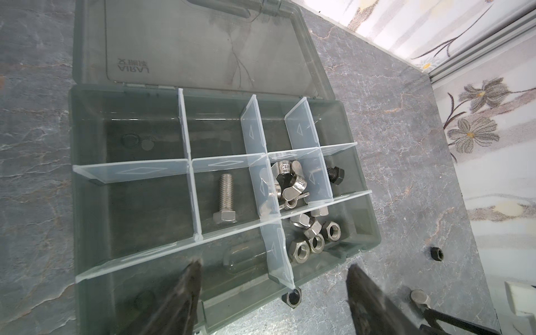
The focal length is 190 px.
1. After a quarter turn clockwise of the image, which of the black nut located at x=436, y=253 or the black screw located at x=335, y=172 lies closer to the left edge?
the black nut
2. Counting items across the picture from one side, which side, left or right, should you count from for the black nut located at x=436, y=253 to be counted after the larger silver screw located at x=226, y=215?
left
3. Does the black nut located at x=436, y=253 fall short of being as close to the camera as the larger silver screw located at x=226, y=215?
yes
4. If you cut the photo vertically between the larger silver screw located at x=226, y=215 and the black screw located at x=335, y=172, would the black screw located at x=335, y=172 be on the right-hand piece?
yes
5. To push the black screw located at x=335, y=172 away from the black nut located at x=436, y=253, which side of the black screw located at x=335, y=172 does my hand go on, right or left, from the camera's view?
right
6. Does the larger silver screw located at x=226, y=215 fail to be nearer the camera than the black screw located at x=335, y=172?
no
